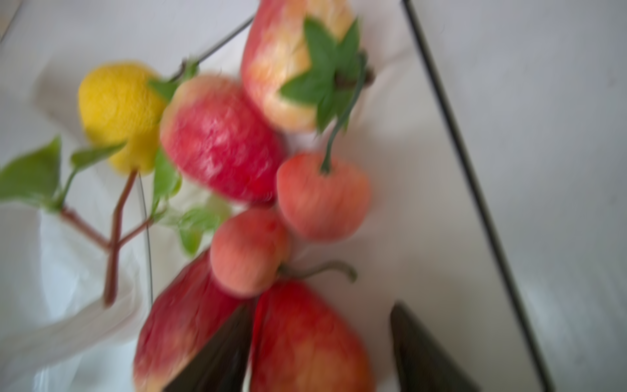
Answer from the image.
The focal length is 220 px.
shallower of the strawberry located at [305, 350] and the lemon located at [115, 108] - The strawberry
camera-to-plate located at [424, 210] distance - 10.5 cm
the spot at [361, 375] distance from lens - 8.9 cm
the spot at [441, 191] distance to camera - 10.3 cm
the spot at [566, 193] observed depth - 8.7 cm
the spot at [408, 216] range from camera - 10.7 cm
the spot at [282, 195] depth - 9.3 cm
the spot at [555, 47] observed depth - 9.2 cm
